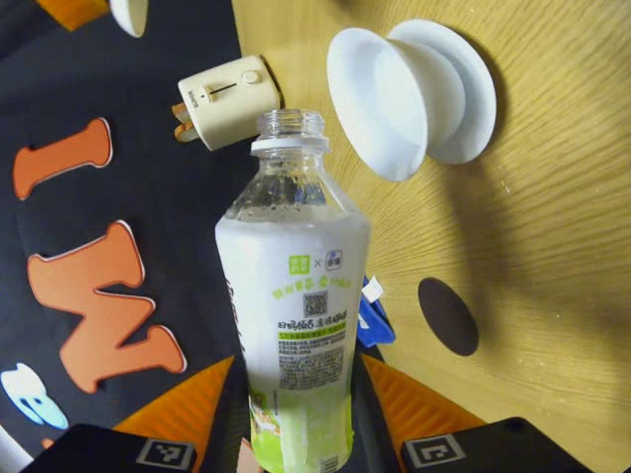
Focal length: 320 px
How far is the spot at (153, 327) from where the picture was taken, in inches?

18.9 in

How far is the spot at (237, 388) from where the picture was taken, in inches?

4.4 in

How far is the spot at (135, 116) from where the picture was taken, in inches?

21.3 in

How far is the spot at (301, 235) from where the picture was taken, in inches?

3.6 in

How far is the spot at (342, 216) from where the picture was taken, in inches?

3.8 in

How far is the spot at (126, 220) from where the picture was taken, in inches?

20.4 in

